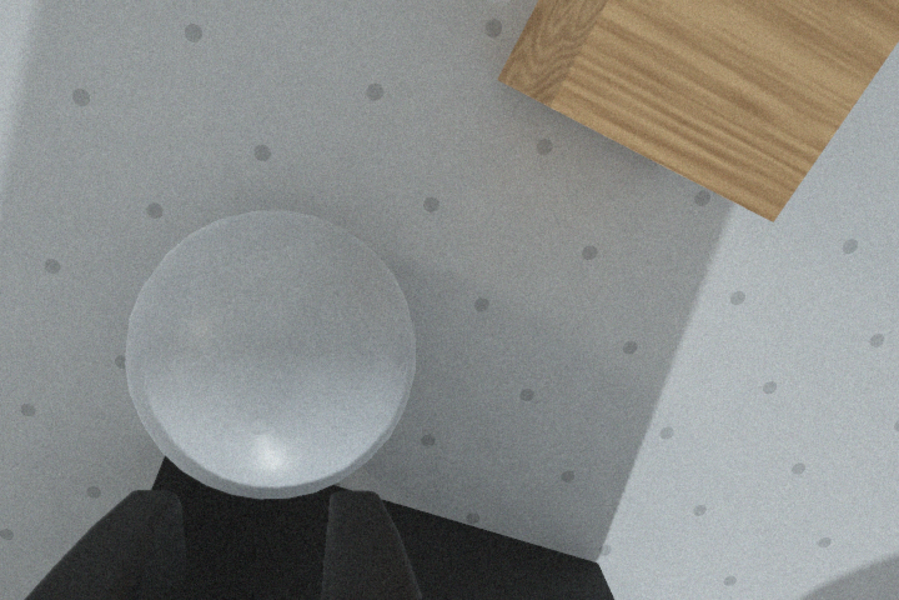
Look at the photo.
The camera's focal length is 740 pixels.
Report fingertip-to-ball located at 270,354 range. Answer: 1.3 inches
Determine the left-right offset of the cube located at 709,81 from the fingertips. Answer: right 2.9 inches
Along the gripper's forward direction, how far do the fingertips have left to the spot at 686,185? Answer: 3.6 inches
To center the spot at 867,0 on the gripper's axis, what sideways and vertical motion is required? Answer: right 3.9 inches / up 2.8 inches
